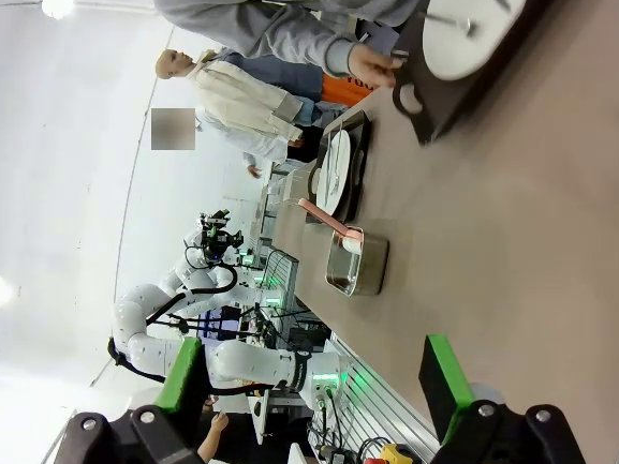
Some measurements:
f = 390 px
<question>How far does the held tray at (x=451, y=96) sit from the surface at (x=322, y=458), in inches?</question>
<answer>The actual distance between the surface at (x=322, y=458) and the held tray at (x=451, y=96) is close to 43.8 in.</answer>
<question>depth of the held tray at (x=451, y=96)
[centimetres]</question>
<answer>In this image, the depth of the held tray at (x=451, y=96) is roughly 51.2 cm.</answer>
